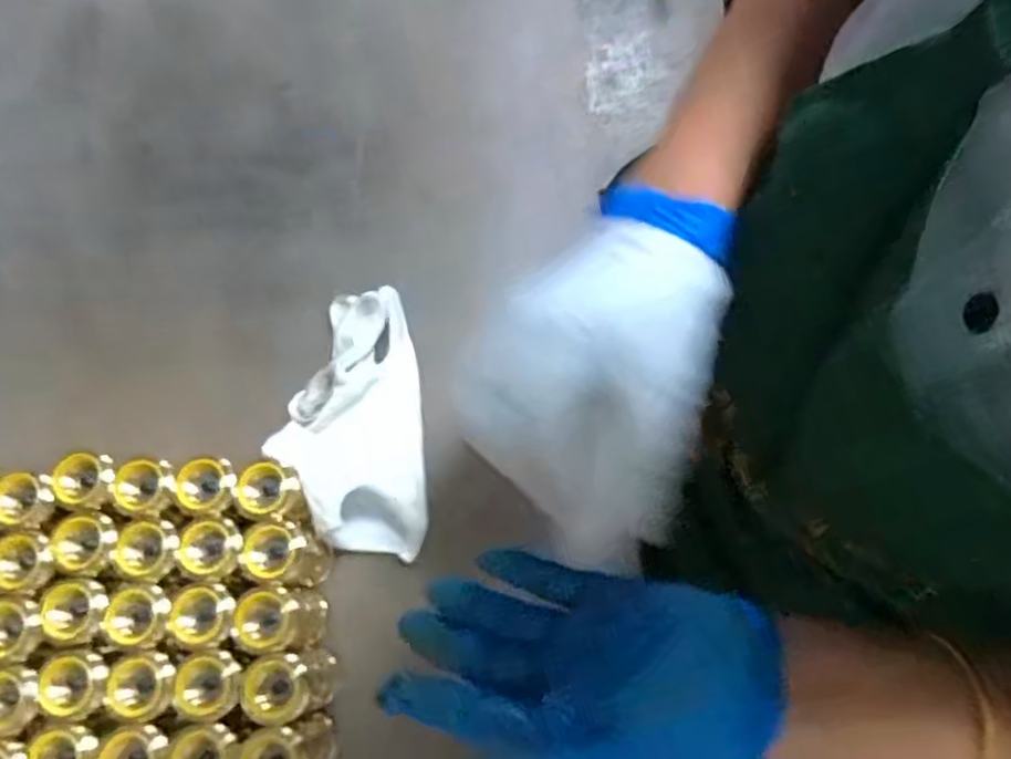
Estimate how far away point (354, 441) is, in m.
0.41
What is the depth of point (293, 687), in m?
0.36
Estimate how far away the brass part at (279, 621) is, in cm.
38.6
